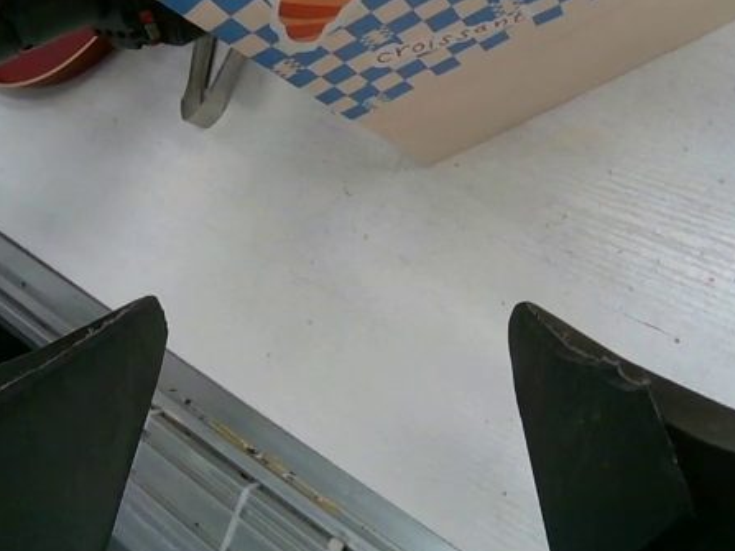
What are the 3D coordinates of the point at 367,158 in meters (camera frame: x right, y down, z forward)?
(0.000, -0.075, 0.411)

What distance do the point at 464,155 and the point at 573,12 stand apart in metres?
0.125

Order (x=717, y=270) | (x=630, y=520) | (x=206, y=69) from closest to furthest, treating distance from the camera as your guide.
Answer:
(x=630, y=520)
(x=717, y=270)
(x=206, y=69)

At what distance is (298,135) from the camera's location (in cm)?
43.6

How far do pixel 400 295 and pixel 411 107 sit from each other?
126mm

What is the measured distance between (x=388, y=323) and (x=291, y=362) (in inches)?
2.89

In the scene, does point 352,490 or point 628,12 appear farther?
point 352,490

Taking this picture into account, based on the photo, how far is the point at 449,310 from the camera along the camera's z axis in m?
0.378

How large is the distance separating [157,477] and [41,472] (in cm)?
39.7

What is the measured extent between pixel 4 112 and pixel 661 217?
22.15 inches

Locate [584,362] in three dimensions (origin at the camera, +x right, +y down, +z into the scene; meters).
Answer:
(0.035, 0.014, 0.105)

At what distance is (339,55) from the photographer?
0.799ft

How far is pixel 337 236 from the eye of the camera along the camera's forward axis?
1.362 feet

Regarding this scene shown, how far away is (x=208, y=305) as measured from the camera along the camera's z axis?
1.496 ft

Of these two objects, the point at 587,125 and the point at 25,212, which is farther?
the point at 25,212

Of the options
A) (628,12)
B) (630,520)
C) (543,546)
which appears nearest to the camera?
(630,520)

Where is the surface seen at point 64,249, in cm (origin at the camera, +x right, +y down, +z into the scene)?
(-25.1, -2.2, 52.9)

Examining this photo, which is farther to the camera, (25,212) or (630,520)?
(25,212)

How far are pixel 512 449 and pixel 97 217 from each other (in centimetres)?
36.5

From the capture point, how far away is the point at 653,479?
0.079 metres

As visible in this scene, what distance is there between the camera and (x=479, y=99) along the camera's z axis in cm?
32.2

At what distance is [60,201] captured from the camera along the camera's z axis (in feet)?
1.760

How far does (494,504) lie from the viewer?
1.168 feet
